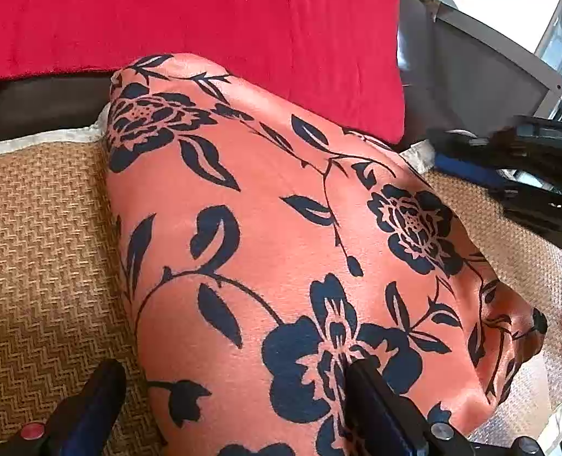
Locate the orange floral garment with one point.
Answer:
(289, 281)

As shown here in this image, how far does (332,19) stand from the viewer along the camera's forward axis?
43.6 cm

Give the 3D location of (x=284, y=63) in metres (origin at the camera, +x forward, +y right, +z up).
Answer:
(0.407, 0.011, 0.216)

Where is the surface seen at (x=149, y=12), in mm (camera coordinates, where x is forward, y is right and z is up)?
(296, -131, 243)

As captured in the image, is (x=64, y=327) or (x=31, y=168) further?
(x=31, y=168)

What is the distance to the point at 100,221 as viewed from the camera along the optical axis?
192mm

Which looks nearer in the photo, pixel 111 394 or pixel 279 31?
pixel 111 394

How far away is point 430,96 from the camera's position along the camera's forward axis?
708 millimetres

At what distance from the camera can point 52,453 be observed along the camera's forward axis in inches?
2.04

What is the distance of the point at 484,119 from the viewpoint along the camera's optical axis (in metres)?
0.743

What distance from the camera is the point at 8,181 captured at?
188mm

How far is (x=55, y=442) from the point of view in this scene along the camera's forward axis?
55 mm

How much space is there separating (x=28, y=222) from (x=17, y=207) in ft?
0.064

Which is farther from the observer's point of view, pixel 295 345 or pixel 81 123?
pixel 81 123

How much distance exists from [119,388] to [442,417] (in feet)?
0.388

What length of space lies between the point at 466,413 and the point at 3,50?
43.9 centimetres

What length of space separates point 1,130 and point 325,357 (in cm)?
36.3

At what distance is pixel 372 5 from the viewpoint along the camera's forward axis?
47.9 cm
